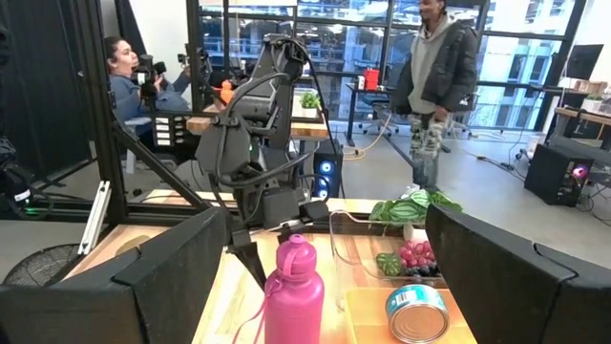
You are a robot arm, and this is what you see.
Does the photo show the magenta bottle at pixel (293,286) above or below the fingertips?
below
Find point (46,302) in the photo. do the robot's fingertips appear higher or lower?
higher
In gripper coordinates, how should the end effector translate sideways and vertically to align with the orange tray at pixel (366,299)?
84 mm to the right; 292 mm down
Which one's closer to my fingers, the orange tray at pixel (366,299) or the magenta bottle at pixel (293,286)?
magenta bottle
